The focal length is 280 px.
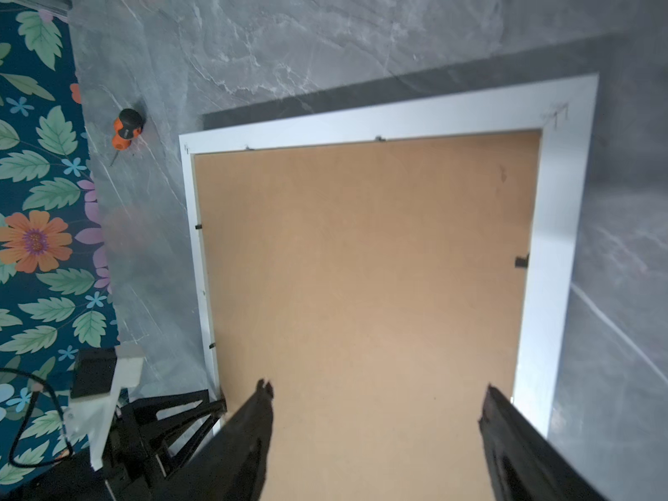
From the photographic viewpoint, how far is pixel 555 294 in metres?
0.127

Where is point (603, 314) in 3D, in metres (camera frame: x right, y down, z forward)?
(0.144, 0.032, 0.130)

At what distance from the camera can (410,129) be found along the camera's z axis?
6.23 inches

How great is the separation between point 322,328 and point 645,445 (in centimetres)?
20.9

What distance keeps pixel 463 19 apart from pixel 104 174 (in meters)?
0.600

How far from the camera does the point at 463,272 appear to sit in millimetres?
155

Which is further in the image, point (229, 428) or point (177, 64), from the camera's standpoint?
point (177, 64)

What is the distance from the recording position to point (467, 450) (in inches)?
6.90

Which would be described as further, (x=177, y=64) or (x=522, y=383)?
(x=177, y=64)

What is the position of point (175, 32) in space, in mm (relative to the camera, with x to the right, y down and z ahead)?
(-171, -226, 332)

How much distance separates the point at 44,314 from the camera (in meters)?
0.628

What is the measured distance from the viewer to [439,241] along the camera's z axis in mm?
161

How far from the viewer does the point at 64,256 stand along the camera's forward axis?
2.072 ft

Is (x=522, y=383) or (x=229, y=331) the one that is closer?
(x=522, y=383)

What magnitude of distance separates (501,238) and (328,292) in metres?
0.132

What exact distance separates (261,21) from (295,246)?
0.184 meters

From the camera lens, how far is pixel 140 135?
1.407 ft
